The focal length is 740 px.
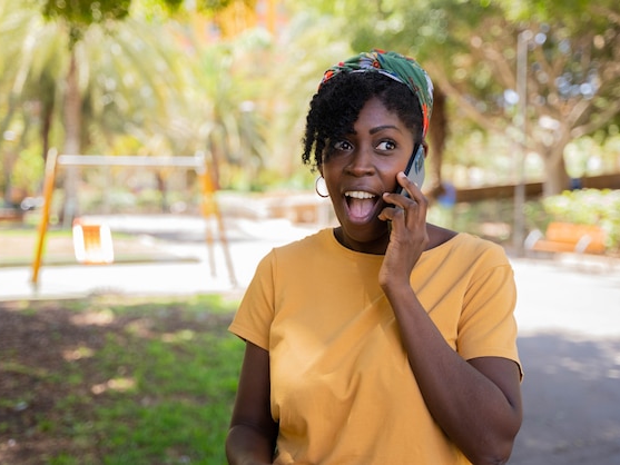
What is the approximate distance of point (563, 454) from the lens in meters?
4.50

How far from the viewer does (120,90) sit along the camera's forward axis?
78.0 ft

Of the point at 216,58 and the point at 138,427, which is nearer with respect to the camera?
the point at 138,427

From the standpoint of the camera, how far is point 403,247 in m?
1.54

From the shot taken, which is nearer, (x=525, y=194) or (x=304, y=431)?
(x=304, y=431)

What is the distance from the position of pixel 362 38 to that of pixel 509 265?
15.6m

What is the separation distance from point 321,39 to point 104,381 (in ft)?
58.3

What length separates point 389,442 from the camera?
149cm

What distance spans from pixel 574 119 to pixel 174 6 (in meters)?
14.2

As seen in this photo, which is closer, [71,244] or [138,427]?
[138,427]

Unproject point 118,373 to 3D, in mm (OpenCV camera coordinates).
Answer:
(-1558, 1146, 5992)

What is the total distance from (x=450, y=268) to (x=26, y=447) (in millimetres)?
3561

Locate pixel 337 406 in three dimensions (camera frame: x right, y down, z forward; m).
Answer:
(0.06, 0.36, 1.54)

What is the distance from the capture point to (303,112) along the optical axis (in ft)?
80.2

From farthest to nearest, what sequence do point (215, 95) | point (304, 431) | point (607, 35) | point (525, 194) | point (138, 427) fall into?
point (215, 95) > point (525, 194) > point (607, 35) > point (138, 427) > point (304, 431)

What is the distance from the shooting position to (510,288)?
1594 mm

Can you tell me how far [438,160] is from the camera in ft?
70.1

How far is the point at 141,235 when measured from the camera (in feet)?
81.0

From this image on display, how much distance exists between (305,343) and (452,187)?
21.4 metres

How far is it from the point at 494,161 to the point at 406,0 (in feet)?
167

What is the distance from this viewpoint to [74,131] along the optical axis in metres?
23.0

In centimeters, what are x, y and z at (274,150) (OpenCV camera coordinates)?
(-196, -449, 4054)

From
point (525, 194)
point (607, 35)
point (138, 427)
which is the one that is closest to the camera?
point (138, 427)
